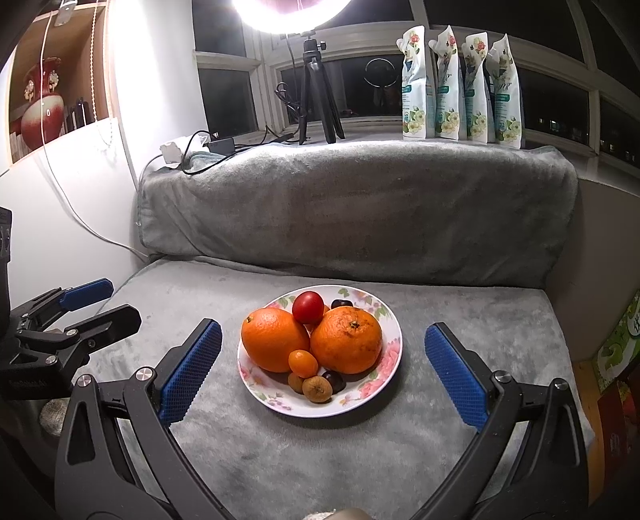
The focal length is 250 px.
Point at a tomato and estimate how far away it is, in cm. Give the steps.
Position in the image: (307, 307)
Edge pixels: (296, 322), (321, 297)
Span in the image = sqrt((321 - 296)^2 + (322 - 297)^2) = 35 px
Physical span ≈ 3.5 cm
Distance = focal length * physical span / span in the image = 250 * 3.5 / 35 = 25.0 cm
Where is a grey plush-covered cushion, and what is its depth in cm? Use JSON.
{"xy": [280, 460], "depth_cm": 16.0}
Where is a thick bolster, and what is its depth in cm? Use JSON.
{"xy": [359, 216], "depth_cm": 32.3}
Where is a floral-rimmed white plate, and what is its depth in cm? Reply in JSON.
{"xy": [389, 360], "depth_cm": 22.1}
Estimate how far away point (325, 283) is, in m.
0.379
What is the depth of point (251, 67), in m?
0.848
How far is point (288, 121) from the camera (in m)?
1.056
